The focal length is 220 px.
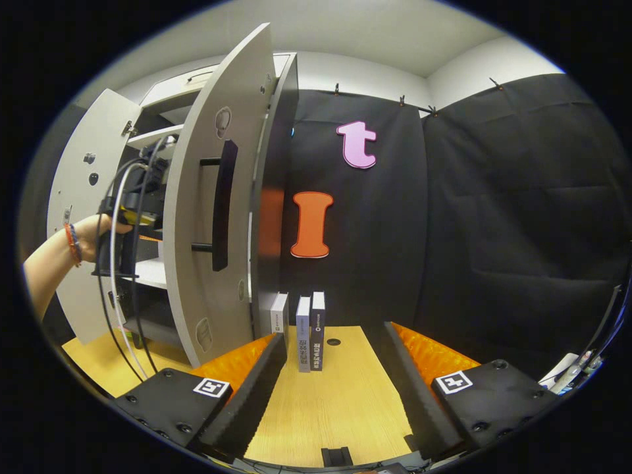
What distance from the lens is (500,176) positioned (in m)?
0.584

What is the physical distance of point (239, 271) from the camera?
374mm

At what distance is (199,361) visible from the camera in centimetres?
17.5

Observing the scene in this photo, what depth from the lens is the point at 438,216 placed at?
0.902 m

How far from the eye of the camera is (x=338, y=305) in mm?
971

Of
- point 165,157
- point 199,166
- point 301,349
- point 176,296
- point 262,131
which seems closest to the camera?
point 176,296

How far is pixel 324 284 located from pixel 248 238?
0.617 meters

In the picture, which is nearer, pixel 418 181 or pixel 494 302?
pixel 494 302

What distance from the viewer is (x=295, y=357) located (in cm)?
65.6

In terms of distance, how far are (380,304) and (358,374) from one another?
0.476m

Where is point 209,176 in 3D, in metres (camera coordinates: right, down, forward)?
(-0.129, -0.083, 0.220)

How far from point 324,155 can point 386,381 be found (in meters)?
1.072

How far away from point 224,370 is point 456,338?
104.7 centimetres

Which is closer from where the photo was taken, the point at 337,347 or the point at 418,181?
the point at 337,347

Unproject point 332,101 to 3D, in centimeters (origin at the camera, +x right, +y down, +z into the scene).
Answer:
(7.2, -83.5, 91.9)

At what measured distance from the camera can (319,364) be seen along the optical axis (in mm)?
575

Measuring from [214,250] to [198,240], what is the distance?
1.65 inches

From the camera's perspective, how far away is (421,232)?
3.131 feet

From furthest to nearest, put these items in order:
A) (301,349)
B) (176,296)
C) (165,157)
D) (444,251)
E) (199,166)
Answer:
(444,251) → (165,157) → (301,349) → (199,166) → (176,296)

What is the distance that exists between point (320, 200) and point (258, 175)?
0.540 metres

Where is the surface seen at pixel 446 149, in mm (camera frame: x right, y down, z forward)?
(664, -528, 851)

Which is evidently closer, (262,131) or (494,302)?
(262,131)

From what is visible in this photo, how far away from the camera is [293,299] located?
0.957 metres
